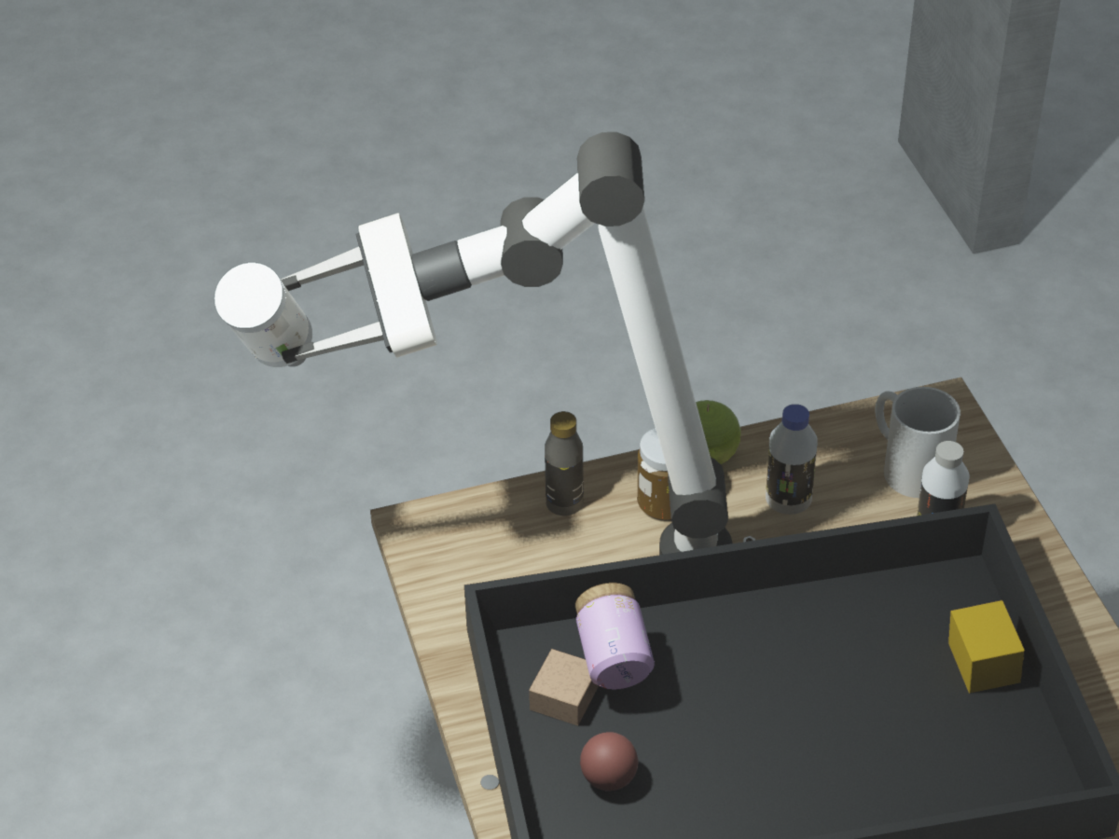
Query: I need to know which is nearer the camera, the surface at (375, 494) or the jar near (614, 636).
Result: the jar near (614, 636)
Query: Report the point-to-point distance between the jar near (614, 636) and the surface at (900, 814).
Result: 1.1 ft
Query: What depth would a depth sensor at the camera report for the bottle near (944, 480)?
Result: 8.2 ft
Query: Distance of the mug near (915, 433) from the lens?
Result: 8.3 ft
Query: what depth is the surface at (892, 777) at
Result: 7.6 ft
